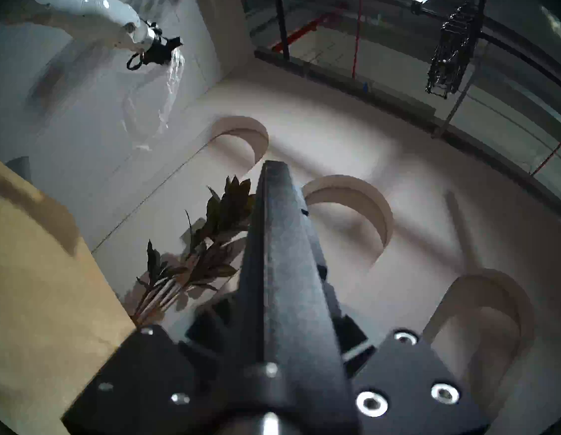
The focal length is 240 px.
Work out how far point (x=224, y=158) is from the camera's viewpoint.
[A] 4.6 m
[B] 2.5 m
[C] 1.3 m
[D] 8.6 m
[B] 2.5 m
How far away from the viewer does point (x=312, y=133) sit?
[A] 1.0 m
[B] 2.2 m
[B] 2.2 m
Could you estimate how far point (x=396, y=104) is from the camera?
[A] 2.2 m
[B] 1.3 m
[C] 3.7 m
[A] 2.2 m
